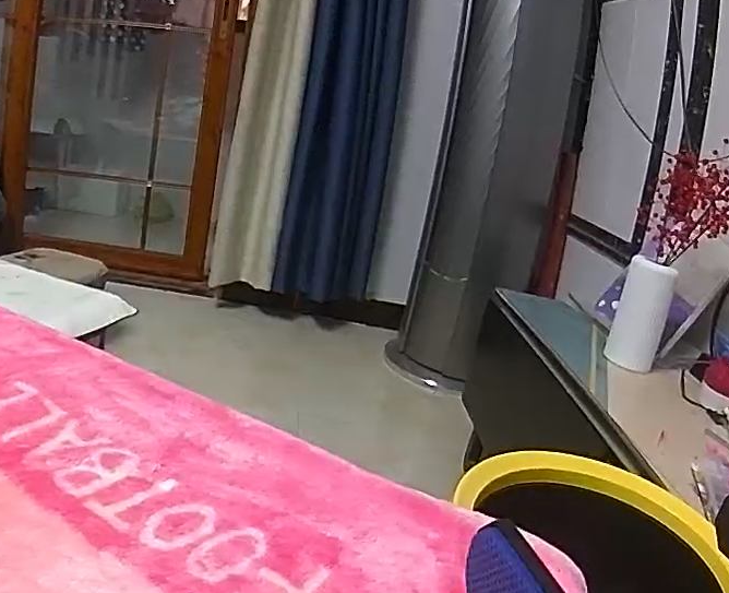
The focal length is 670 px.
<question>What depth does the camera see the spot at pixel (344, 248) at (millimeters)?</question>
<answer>About 2255 millimeters.</answer>
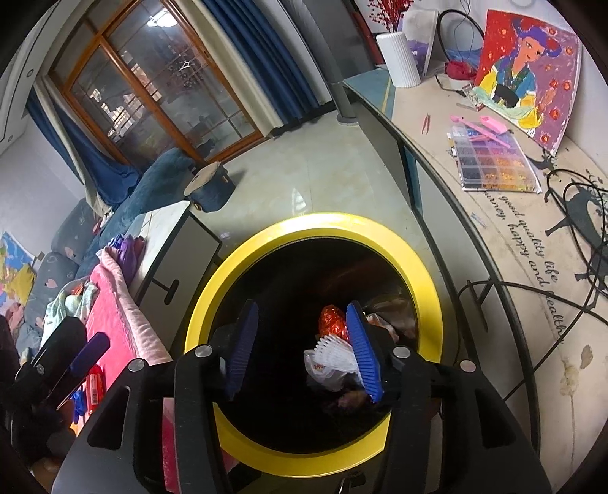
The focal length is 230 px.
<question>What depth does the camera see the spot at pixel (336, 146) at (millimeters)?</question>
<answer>About 1350 millimeters.</answer>
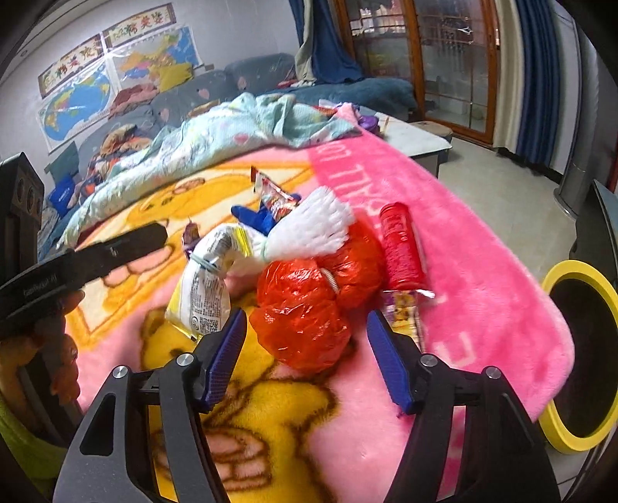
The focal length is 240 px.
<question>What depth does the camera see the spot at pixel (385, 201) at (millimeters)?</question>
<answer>About 256 millimeters.</answer>
